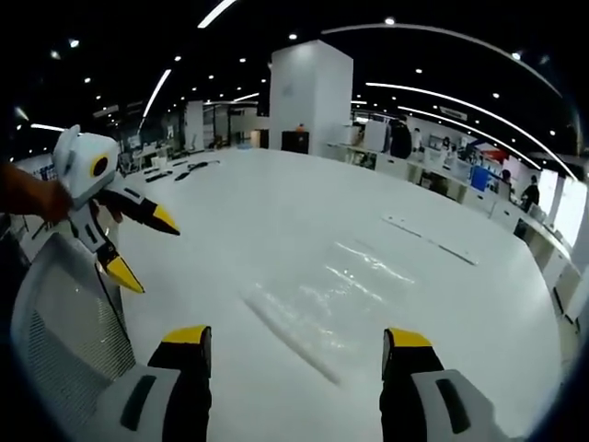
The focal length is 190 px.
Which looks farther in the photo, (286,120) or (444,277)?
(286,120)

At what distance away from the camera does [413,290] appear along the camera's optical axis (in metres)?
0.268

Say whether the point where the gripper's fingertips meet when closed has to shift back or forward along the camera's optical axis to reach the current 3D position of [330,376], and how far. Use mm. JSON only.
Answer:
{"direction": "forward", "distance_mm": 35}

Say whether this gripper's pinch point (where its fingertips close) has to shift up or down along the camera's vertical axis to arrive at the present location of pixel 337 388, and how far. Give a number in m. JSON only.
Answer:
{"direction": "down", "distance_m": 0.098}

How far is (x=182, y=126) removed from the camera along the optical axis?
14.506 ft

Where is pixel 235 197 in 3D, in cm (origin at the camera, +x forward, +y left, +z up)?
(55.2, 17.8, 11.6)

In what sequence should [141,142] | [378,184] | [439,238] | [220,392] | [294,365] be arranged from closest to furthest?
[220,392] < [294,365] < [439,238] < [378,184] < [141,142]

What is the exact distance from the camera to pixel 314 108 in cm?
193.9

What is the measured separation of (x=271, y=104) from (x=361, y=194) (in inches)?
105.32

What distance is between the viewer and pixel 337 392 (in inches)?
5.74

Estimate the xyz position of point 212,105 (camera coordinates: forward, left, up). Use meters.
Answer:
(4.571, 2.532, 4.009)

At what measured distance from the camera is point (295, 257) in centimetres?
33.1

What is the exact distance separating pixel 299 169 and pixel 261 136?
2576mm

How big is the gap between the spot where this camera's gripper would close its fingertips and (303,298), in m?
0.131

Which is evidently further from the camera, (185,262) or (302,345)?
(185,262)

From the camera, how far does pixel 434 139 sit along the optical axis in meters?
3.743

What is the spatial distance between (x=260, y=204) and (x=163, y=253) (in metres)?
0.281

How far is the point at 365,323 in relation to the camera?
22.1cm

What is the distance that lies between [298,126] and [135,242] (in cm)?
236.2

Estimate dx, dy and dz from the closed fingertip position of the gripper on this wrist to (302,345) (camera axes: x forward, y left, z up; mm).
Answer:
(67, 3, -67)

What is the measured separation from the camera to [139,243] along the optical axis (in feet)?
1.076

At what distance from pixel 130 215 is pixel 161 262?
5.26 inches

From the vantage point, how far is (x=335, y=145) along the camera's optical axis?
7.249ft

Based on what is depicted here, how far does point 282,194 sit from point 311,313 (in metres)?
0.420

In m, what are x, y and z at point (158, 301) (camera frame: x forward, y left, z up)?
(0.219, 0.195, -0.093)

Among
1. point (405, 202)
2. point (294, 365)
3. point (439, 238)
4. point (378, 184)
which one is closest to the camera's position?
point (294, 365)

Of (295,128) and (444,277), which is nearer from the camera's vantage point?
(444,277)
